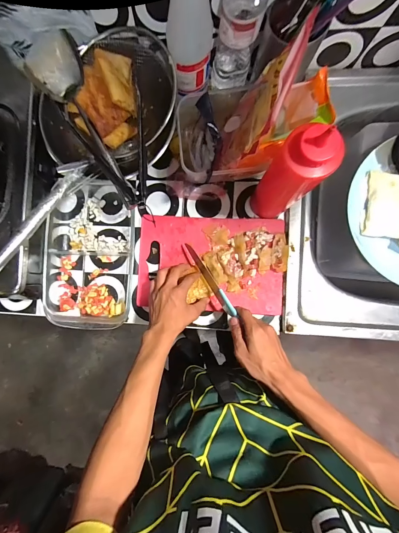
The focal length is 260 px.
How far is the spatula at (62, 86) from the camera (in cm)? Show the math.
Opposite edges: (57, 29), (127, 208)
True size ~ 32.5 cm
Size in the image = sqrt((127 - 57)**2 + (208 - 29)**2) = 192 px
Distance = focal length * true size / size in the image = 260 * 32.5 / 192 = 44.0 cm
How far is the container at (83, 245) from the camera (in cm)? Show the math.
Opposite edges: (91, 181), (85, 329)
True size ~ 30.0 cm
Size in the image = sqrt((91 - 85)**2 + (329 - 181)**2) = 148 px
Distance = focal length * true size / size in the image = 260 * 30.0 / 148 = 52.7 cm
